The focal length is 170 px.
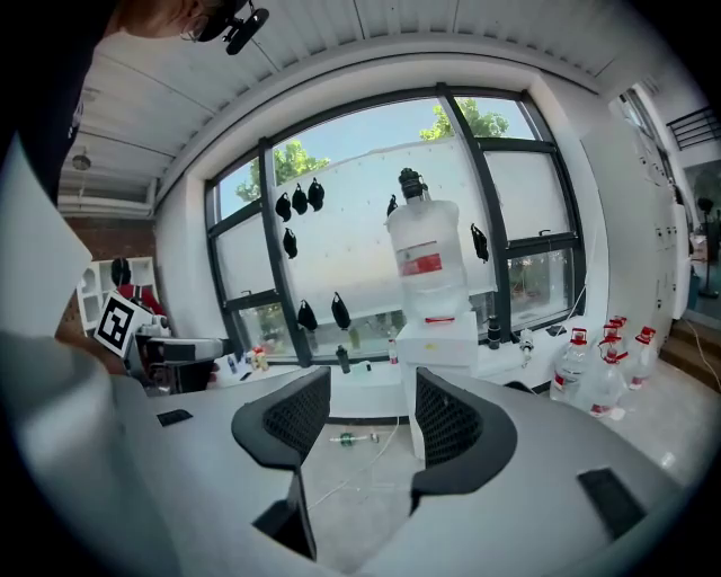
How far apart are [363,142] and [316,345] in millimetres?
1771

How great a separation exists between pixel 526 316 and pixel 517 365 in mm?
508

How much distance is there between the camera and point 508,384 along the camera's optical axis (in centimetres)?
84.6

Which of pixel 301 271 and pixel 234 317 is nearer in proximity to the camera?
pixel 301 271

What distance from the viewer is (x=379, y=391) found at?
1003mm

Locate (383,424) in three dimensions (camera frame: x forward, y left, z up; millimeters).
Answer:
(1041, -108, -989)

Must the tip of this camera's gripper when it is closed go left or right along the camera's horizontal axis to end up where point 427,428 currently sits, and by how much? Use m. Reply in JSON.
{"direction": "right", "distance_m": 0.040}

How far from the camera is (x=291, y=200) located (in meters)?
1.26

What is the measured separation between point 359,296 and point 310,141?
4.731ft

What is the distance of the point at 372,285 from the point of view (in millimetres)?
1274

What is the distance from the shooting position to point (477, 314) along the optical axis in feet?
3.85

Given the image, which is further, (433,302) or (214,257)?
(214,257)

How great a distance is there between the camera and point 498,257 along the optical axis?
3.283 feet

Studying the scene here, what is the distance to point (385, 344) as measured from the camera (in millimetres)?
1332

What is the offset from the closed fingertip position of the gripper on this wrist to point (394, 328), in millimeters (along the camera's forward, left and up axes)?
(1192, -211, -261)

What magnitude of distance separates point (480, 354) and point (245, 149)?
9.133ft

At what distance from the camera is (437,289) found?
0.55 m

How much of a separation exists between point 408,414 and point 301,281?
129.8cm

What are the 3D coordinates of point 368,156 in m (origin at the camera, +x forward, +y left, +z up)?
(1.123, -0.002, 1.024)

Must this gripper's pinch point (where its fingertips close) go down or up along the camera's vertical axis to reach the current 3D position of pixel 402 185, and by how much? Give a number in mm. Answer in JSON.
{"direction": "up", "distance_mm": 467}

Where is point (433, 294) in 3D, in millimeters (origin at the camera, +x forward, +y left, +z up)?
(564, -221, -22)

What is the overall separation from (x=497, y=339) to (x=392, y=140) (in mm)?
1688

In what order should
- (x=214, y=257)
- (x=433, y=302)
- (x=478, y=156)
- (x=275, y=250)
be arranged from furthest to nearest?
(x=214, y=257)
(x=275, y=250)
(x=478, y=156)
(x=433, y=302)

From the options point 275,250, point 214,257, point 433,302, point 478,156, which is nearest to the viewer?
point 433,302

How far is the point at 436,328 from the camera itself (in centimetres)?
59.5

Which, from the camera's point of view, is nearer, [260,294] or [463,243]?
[463,243]

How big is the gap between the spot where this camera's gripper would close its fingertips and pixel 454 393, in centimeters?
6.3
